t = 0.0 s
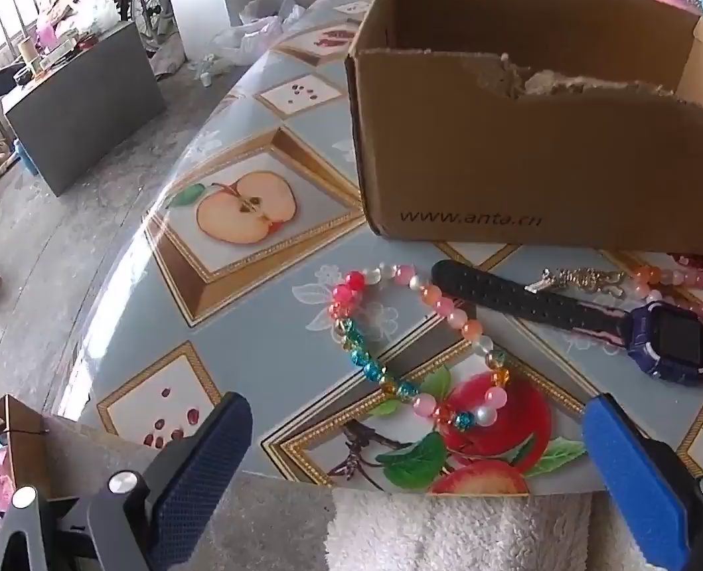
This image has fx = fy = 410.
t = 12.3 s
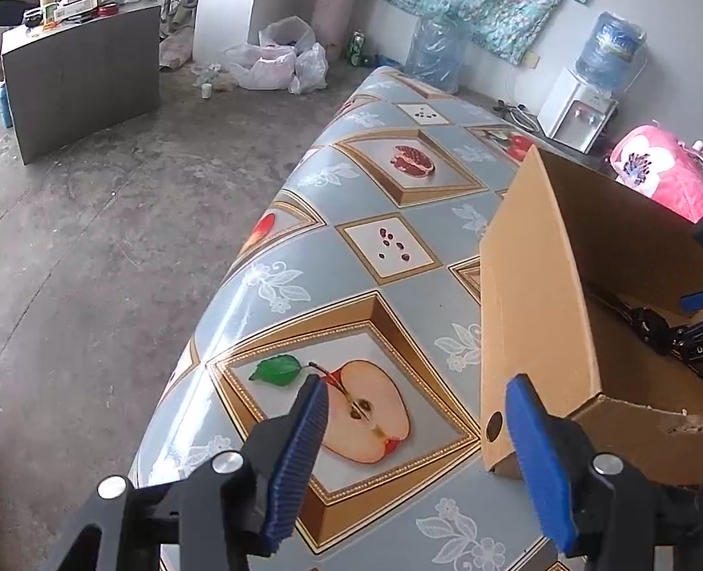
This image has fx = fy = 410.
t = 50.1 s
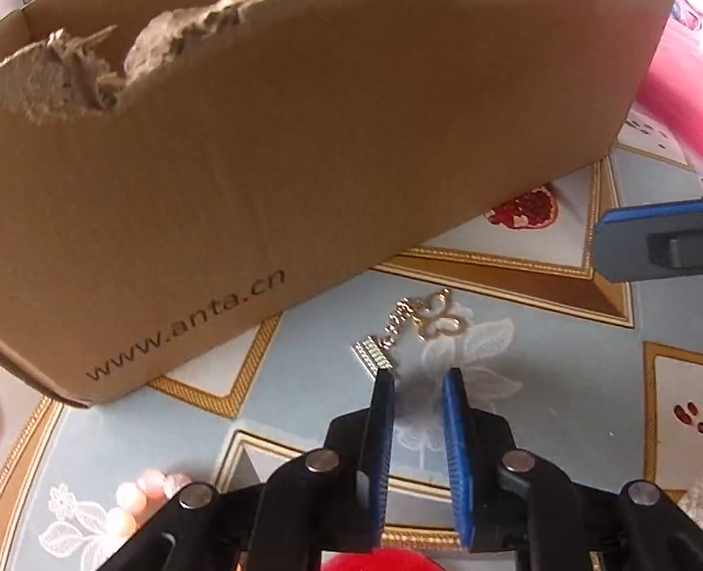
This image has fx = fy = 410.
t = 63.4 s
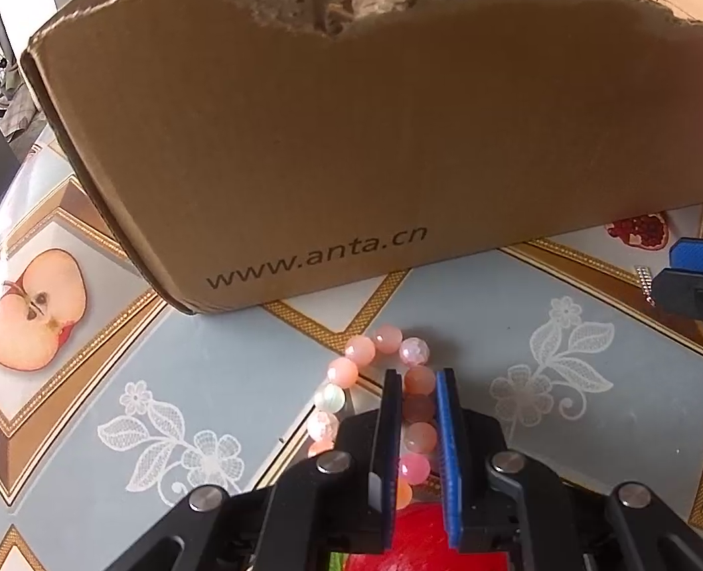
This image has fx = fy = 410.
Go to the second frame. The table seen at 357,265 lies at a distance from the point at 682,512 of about 27.4 cm.
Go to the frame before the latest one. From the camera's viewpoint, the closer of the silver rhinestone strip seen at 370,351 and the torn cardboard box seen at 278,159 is the torn cardboard box.
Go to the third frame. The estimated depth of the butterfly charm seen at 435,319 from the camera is 14.3 cm.
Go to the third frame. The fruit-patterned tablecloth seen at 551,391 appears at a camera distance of 12.4 cm.
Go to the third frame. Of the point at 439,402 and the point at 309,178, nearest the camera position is the point at 309,178.
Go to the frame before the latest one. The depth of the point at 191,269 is 10.6 cm.
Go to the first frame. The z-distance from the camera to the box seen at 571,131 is 15.2 cm.
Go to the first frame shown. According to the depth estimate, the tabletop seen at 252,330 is 20.8 cm from the camera.
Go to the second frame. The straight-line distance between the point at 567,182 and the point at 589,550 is 31.0 cm.
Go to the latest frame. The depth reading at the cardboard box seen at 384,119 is 9.3 cm.
